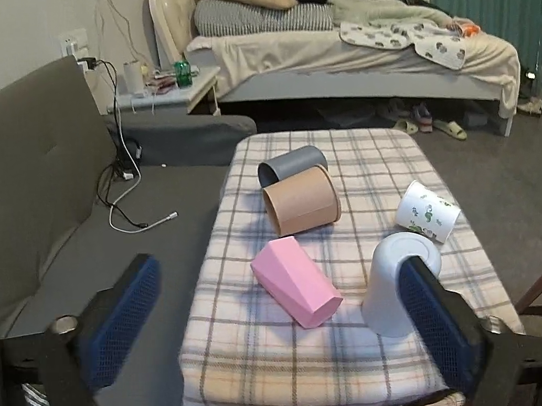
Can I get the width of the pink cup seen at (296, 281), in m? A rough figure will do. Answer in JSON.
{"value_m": 0.06}

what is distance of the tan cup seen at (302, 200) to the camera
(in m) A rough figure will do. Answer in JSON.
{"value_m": 0.43}

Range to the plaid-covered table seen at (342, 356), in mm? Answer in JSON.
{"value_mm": 291}

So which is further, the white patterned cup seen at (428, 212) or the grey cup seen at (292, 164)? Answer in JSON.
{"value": "grey cup"}

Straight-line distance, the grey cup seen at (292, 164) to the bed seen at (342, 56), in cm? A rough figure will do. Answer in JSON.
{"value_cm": 129}

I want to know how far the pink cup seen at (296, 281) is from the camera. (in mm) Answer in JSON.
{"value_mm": 322}

